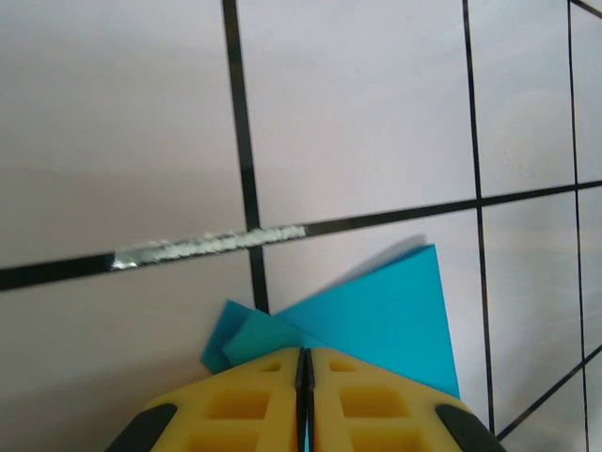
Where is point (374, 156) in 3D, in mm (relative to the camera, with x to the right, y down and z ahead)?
(23, -22, 112)

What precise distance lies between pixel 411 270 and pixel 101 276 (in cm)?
8.9

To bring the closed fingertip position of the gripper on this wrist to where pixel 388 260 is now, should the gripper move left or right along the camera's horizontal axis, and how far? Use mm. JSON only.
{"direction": "right", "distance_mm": 27}

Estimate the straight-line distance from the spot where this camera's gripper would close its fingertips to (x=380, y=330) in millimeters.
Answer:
30

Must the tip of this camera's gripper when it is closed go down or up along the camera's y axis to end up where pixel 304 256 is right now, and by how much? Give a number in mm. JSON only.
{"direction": "up", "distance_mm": 27}

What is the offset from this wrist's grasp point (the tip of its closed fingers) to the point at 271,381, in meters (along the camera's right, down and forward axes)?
(-0.007, -0.004, -0.022)

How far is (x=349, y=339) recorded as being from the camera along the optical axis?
0.345ft

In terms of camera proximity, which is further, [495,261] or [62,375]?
[495,261]

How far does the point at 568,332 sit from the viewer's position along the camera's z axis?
197mm

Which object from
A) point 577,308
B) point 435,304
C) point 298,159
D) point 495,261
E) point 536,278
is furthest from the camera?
point 577,308

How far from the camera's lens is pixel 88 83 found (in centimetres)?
6.9

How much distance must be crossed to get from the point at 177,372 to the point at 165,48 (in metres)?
0.068

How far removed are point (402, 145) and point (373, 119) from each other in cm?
1.4

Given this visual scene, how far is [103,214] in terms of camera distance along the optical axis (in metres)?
0.071

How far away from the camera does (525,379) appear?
17.0cm

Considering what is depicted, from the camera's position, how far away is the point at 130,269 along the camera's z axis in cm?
7.3

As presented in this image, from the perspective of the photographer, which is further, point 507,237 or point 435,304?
point 507,237

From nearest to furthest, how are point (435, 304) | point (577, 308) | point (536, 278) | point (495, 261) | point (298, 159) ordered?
point (298, 159) < point (435, 304) < point (495, 261) < point (536, 278) < point (577, 308)

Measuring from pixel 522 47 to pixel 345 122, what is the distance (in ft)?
0.386

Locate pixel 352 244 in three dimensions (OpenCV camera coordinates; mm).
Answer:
(15, 5, 107)

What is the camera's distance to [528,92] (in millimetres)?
169

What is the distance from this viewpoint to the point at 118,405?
0.072 meters

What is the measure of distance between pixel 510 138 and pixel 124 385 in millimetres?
168

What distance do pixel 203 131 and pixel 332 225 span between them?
4.2cm

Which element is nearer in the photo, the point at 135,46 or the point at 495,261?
the point at 135,46

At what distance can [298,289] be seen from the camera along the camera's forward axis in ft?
0.317

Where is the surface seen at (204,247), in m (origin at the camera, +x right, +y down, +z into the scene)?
(-0.021, 0.004, 0.082)
